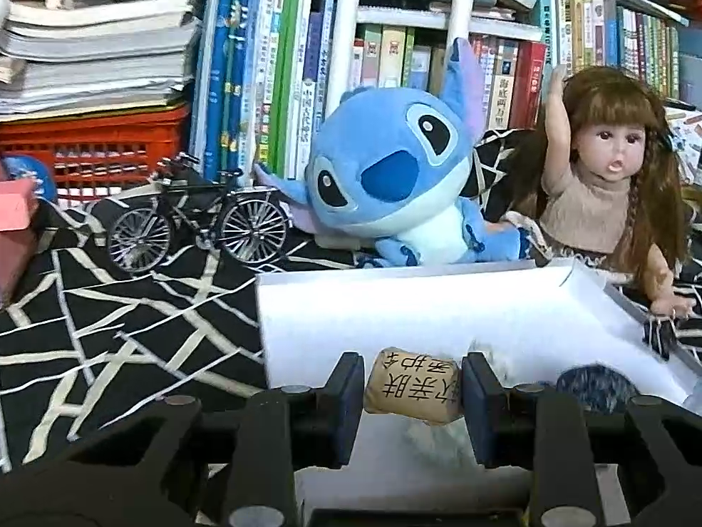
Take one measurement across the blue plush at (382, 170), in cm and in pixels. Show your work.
True size ≈ 15.9 cm
Opposite edges: (359, 88), (408, 264)
Size in pixels = √((408 - 359)² + (264 - 88)²) = 183 px
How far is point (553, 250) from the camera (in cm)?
54.0
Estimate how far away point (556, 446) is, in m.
0.076
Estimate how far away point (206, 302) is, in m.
0.417
